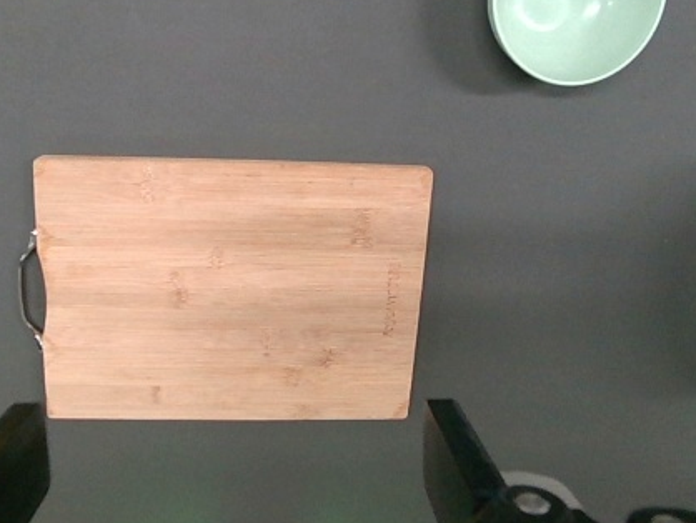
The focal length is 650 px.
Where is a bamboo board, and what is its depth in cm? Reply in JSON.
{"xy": [230, 288], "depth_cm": 55.9}
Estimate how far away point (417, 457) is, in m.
0.626
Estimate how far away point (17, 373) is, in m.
0.578
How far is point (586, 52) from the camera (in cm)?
51.6
